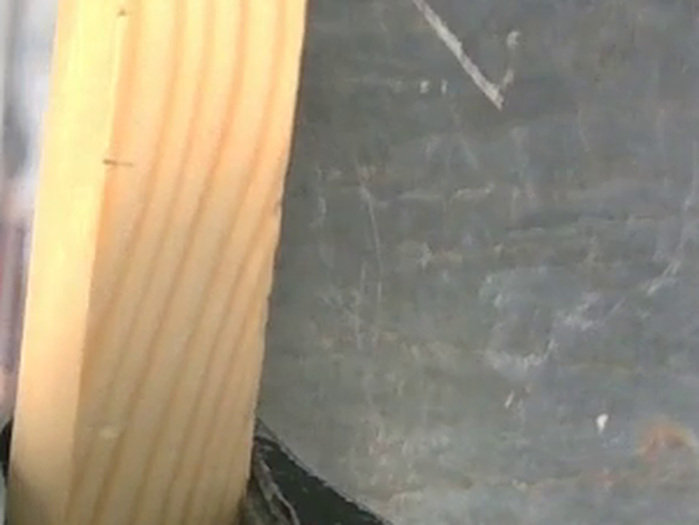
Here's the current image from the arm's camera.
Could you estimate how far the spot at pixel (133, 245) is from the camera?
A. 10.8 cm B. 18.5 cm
A
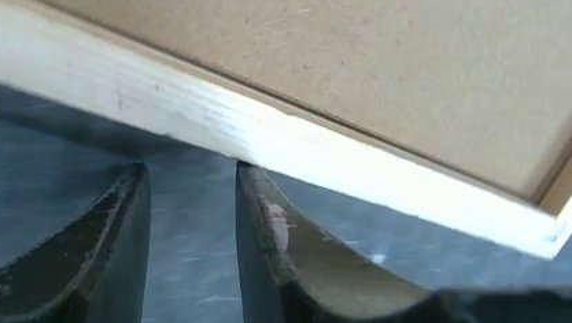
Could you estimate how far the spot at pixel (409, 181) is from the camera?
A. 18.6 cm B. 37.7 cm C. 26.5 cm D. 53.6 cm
A
